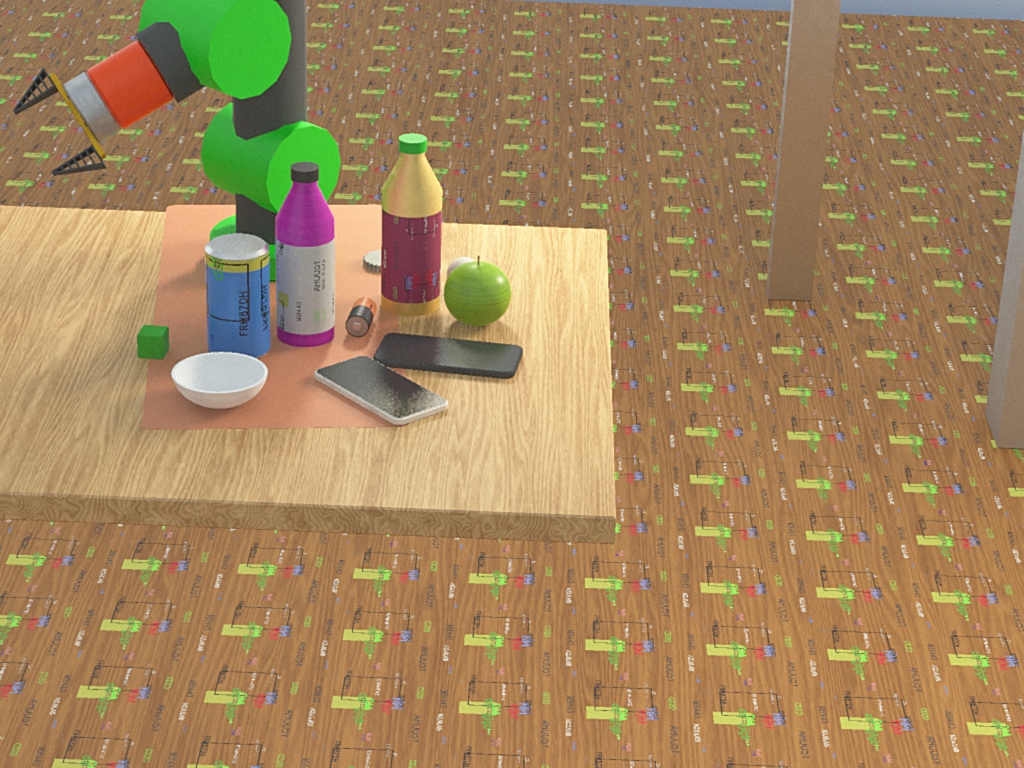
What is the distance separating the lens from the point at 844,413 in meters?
4.512

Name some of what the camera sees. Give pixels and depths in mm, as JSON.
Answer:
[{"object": "can", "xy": [238, 295], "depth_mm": 2388}, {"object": "bottle", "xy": [411, 233], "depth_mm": 2505}]

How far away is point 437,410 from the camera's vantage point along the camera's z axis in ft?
7.643

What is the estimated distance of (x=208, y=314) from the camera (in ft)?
7.927

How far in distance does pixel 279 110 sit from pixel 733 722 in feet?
4.600

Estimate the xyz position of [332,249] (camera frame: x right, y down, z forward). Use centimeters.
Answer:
(-18.9, -14.2, 243.9)

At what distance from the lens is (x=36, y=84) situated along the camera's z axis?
7.826 ft

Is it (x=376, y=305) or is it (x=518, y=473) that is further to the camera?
(x=376, y=305)

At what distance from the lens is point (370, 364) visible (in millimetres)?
2412

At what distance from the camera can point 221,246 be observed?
2.391m

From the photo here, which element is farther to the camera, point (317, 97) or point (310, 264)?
point (317, 97)

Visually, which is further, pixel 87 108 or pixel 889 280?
pixel 889 280

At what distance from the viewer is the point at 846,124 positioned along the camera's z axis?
6068mm

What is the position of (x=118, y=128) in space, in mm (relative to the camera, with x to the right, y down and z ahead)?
(-405, -263, 2385)

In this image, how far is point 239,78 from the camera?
2.374 m

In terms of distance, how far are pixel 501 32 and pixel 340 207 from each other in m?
3.953

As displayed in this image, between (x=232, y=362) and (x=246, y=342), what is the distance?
0.046m

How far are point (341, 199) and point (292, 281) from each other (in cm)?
304.7
